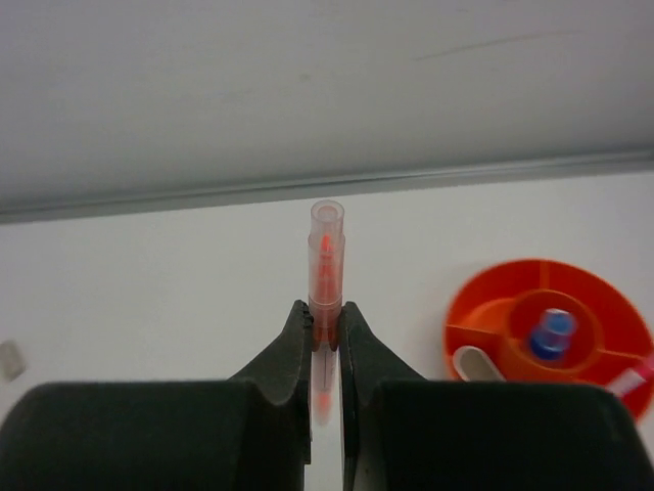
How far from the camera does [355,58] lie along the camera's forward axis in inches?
18.48

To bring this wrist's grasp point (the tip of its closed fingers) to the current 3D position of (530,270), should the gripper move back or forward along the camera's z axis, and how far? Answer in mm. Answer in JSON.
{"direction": "forward", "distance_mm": 202}

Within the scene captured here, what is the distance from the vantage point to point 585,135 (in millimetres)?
519

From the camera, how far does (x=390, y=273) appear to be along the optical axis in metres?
0.471

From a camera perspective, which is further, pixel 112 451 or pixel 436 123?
pixel 436 123

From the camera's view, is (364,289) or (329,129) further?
(329,129)

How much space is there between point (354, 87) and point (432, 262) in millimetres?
236

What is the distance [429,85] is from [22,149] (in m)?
0.632

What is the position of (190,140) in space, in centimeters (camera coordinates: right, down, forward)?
(-20.8, -15.8, 58.9)

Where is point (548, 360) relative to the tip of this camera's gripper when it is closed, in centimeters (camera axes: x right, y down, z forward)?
(15.2, 5.4, 12.7)

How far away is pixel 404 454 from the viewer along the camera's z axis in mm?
32

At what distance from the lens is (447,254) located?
1.545 feet

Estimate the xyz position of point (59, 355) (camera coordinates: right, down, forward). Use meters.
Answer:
(-0.342, 0.135, 0.500)

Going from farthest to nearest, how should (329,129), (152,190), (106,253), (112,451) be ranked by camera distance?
(152,190) → (106,253) → (329,129) → (112,451)

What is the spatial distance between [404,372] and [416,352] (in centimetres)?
34.7

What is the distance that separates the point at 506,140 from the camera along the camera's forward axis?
538 millimetres

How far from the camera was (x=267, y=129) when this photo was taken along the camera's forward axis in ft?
1.839

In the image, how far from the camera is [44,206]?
28.28 inches

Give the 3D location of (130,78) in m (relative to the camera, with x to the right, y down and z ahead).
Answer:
(-0.261, -0.220, 0.516)

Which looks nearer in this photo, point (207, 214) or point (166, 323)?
point (166, 323)

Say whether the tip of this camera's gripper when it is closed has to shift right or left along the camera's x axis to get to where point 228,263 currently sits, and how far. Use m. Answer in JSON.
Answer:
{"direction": "left", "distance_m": 0.135}

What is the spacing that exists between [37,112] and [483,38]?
1.994ft

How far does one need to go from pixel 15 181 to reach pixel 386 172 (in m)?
0.646

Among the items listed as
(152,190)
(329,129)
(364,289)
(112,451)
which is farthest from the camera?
(152,190)

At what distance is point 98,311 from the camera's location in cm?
52.7

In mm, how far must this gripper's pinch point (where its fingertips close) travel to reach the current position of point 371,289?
320

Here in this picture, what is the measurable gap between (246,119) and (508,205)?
361mm
